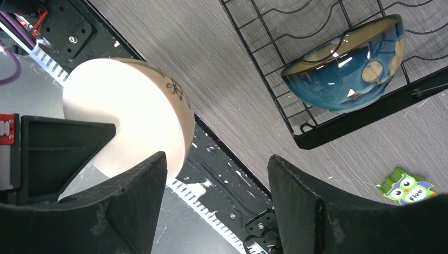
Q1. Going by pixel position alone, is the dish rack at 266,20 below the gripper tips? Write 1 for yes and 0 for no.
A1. 0

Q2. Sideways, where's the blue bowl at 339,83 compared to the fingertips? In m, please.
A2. 0.11 to the right

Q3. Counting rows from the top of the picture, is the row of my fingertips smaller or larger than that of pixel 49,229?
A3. smaller

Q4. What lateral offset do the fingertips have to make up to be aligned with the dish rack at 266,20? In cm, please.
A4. 7 to the right

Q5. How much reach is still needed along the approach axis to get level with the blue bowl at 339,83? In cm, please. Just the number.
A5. 9

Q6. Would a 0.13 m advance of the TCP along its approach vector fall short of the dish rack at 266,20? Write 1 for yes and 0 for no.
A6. 1

